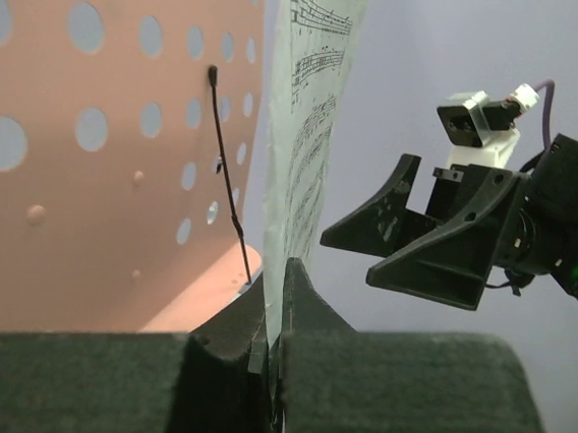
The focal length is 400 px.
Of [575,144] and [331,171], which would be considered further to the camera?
[331,171]

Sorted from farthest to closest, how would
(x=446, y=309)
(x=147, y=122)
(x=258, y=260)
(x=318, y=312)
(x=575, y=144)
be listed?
1. (x=446, y=309)
2. (x=258, y=260)
3. (x=575, y=144)
4. (x=147, y=122)
5. (x=318, y=312)

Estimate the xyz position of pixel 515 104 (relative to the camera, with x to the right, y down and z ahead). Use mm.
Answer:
(174, -86, 297)

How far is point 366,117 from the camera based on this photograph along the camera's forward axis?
2.480ft

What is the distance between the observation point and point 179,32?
0.780ft

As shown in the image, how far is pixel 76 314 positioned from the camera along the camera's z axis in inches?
8.16

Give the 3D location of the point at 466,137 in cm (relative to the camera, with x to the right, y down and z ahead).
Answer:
(15.1, -6.7, 33.2)

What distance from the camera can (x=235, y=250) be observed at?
1.323 feet

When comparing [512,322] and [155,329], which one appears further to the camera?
[512,322]

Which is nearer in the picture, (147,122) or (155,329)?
(147,122)

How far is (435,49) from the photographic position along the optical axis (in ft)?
2.193

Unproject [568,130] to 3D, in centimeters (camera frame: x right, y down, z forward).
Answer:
(45.2, -13.9, 62.1)

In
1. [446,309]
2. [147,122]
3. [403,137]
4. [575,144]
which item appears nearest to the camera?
[147,122]

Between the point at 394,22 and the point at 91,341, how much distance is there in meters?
0.762

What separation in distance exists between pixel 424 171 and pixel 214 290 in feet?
1.725

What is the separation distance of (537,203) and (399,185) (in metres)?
0.116

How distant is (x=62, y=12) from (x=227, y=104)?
0.152 meters

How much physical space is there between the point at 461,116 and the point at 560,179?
0.096 metres

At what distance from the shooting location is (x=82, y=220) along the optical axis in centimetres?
19.7

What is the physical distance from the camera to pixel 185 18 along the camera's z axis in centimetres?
24.1

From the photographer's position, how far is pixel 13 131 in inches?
6.08

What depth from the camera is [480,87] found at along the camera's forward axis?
2.151 ft

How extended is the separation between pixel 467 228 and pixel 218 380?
9.98 inches
